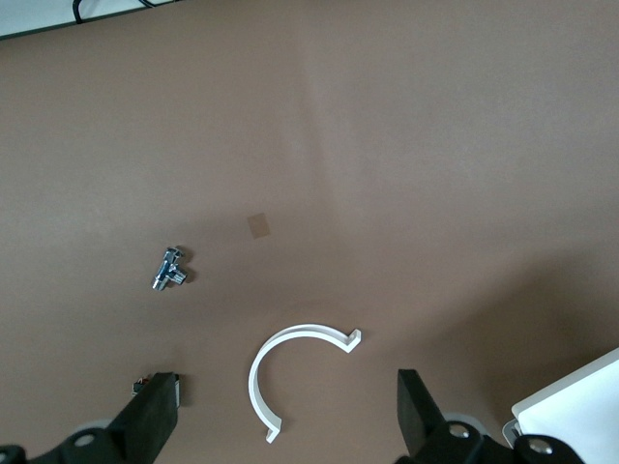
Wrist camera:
1. What distance separates pixel (x=128, y=272) from the camera (cm)?
Measured from the camera, pixel (x=128, y=272) is 50.5 cm away.
2. What distance separates pixel (x=191, y=317) from the camera (cm)?
Measured from the camera, pixel (x=191, y=317) is 51.1 cm away.
3. What distance separates pixel (x=447, y=188) from the camera (cm)?
Measured from the camera, pixel (x=447, y=188) is 46.7 cm away.
4. What distance separates pixel (x=226, y=25) from the camera (cm)?
Measured from the camera, pixel (x=226, y=25) is 45.1 cm away.
5. What distance separates pixel (x=414, y=16) from the camera (cm)?
Measured from the camera, pixel (x=414, y=16) is 43.9 cm away.
6. What distance separates pixel (x=32, y=439) from the camera (cm)?
Measured from the camera, pixel (x=32, y=439) is 55.1 cm away.
7. What is the depth value of pixel (x=548, y=379) (cm)?
The camera sees pixel (x=548, y=379) at a depth of 49.9 cm.
